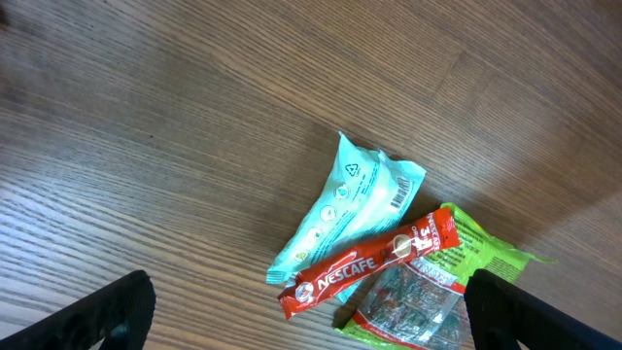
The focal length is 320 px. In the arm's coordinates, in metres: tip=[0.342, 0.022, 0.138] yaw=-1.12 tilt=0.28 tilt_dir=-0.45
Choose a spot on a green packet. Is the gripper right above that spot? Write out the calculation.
Green packet: at (411, 316)
Going straight down, the gripper lands at: (265, 164)
Error right in the image: about 0.127 m
Error up in the image: about -0.145 m
Image right, in the arm's axes = (cos(yaw), sin(yaw)) = (cos(-1.12), sin(-1.12)) = (0.436, -0.900)
Image up, in the arm's axes = (-sin(yaw), cos(yaw)) = (0.900, 0.436)
Move = error right * image right + error up * image up = 0.127 * (0.436, -0.900) + (-0.145) * (0.900, 0.436) = (-0.075, -0.178) m
New position = tip + move = (0.342, 0.022) + (-0.075, -0.178) = (0.267, -0.156) m
Distance to move = sqrt((-0.075)^2 + (-0.178)^2) = 0.193 m
Lined up (within 0.02 m)? 0.193 >= 0.02, so no
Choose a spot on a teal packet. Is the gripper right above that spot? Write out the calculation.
Teal packet: at (372, 185)
Going straight down, the gripper lands at: (265, 164)
Error right in the image: about 0.073 m
Error up in the image: about -0.010 m
Image right, in the arm's axes = (cos(yaw), sin(yaw)) = (cos(-1.12), sin(-1.12)) = (0.436, -0.900)
Image up, in the arm's axes = (-sin(yaw), cos(yaw)) = (0.900, 0.436)
Move = error right * image right + error up * image up = 0.073 * (0.436, -0.900) + (-0.010) * (0.900, 0.436) = (0.023, -0.070) m
New position = tip + move = (0.342, 0.022) + (0.023, -0.070) = (0.365, -0.048) m
Distance to move = sqrt(0.023^2 + (-0.070)^2) = 0.074 m
Lined up (within 0.02 m)? 0.074 >= 0.02, so no
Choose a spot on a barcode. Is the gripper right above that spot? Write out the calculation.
Barcode: at (402, 183)
Going straight down, the gripper lands at: (265, 164)
Error right in the image: about 0.100 m
Error up in the image: about -0.013 m
Image right, in the arm's axes = (cos(yaw), sin(yaw)) = (cos(-1.12), sin(-1.12)) = (0.436, -0.900)
Image up, in the arm's axes = (-sin(yaw), cos(yaw)) = (0.900, 0.436)
Move = error right * image right + error up * image up = 0.100 * (0.436, -0.900) + (-0.013) * (0.900, 0.436) = (0.032, -0.096) m
New position = tip + move = (0.342, 0.022) + (0.032, -0.096) = (0.374, -0.074) m
Distance to move = sqrt(0.032^2 + (-0.096)^2) = 0.101 m
Lined up (within 0.02 m)? 0.101 >= 0.02, so no
